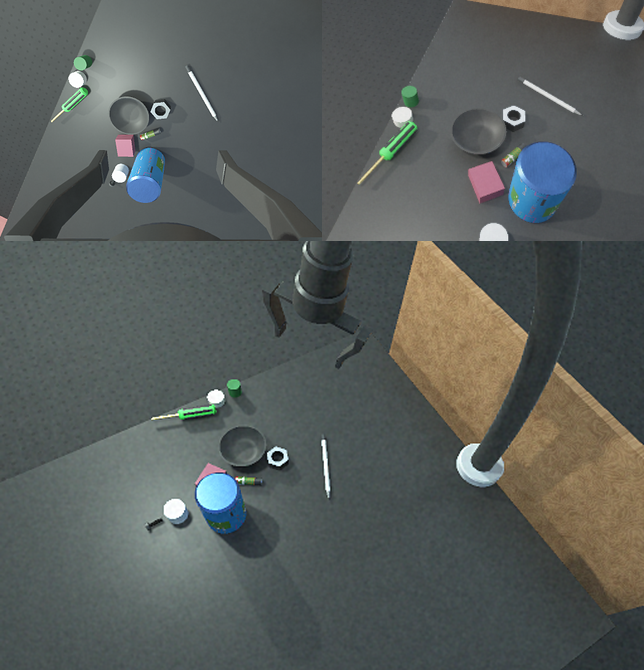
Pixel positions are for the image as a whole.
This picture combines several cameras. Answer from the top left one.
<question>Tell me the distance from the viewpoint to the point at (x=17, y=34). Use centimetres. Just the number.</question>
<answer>109.6</answer>
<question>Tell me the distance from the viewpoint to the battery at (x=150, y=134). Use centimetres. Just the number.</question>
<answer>48.1</answer>
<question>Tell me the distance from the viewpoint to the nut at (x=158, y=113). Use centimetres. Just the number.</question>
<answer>46.0</answer>
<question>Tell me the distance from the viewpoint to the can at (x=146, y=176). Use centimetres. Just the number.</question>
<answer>41.8</answer>
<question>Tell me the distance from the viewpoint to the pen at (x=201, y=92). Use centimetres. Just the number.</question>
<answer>42.9</answer>
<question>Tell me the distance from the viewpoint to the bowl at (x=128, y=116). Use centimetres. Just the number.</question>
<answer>47.7</answer>
